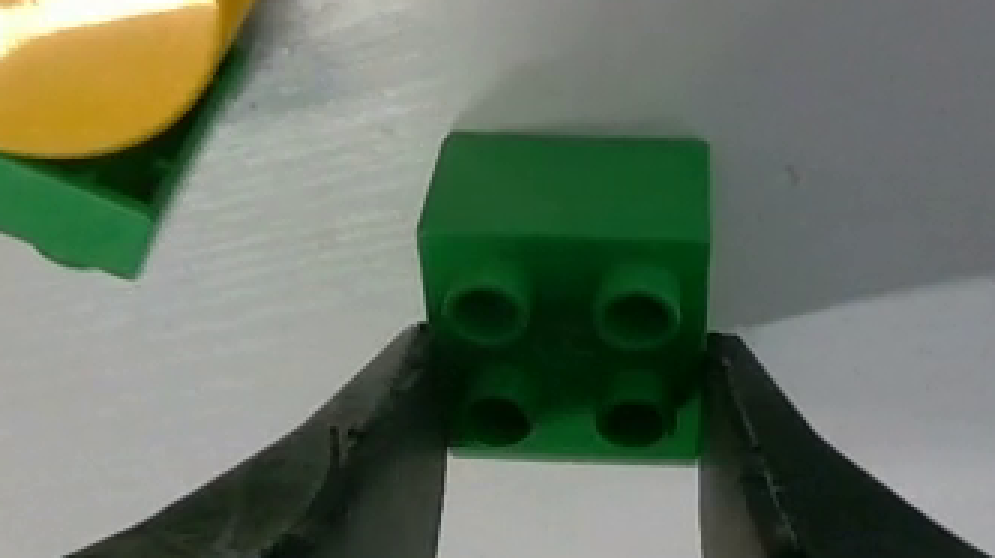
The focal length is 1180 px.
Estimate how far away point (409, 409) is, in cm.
11.5
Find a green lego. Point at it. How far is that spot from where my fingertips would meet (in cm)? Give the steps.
Where the fingertips would meet: pixel (572, 359), depth ≈ 14.9 cm
Green lego: pixel (561, 247), depth ≈ 12.7 cm
Ahead = object depth - fingertip depth = 12.7 - 14.9 = -2.2 cm
Right of the fingertips ≈ 0.0 cm
Down from the fingertips ≈ -1.5 cm
Total distance = √(ahead² + right² + down²) = √((-2.2)² + 0.0² + (-1.5)²) = 2.7 cm
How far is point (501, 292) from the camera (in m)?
0.13
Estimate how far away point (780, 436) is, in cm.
10.6
